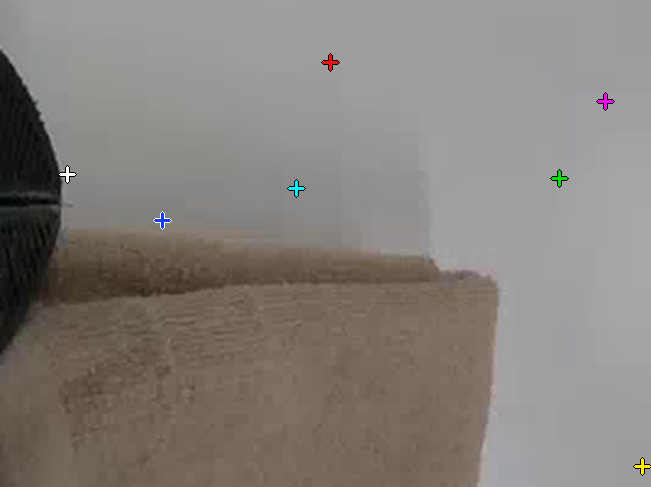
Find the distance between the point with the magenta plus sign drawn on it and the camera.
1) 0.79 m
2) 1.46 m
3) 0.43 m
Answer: 3)
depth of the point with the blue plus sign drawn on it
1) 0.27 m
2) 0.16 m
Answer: 1)
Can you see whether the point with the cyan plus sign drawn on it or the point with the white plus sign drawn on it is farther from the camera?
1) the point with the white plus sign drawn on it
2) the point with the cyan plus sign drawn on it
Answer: 2)
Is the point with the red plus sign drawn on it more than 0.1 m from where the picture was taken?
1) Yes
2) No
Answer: 1)
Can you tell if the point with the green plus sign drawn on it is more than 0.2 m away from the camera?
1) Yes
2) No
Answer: 1)
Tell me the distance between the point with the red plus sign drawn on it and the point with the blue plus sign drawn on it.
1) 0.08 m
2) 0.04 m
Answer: 1)
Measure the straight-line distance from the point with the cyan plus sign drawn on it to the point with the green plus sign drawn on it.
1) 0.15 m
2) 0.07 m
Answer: 1)
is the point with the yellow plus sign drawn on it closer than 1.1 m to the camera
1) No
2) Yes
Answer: 2)
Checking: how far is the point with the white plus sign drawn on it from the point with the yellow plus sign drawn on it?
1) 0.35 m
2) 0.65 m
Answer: 1)
